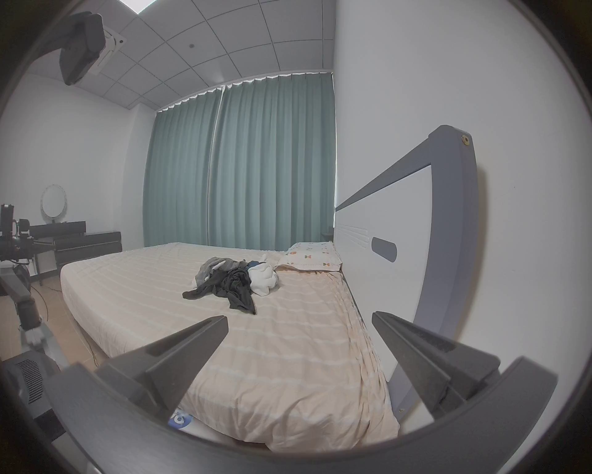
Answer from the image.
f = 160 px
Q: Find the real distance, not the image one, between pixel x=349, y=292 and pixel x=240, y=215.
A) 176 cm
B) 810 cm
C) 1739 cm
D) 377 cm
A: A)
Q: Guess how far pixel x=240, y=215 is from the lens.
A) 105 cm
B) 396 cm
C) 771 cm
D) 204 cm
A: D)
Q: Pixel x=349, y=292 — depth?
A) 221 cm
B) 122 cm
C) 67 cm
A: C)
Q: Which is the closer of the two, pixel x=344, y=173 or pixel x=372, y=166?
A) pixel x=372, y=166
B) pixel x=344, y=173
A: A)
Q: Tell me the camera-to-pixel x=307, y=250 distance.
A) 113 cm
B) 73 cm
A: A)
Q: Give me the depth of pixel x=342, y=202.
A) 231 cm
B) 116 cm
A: B)
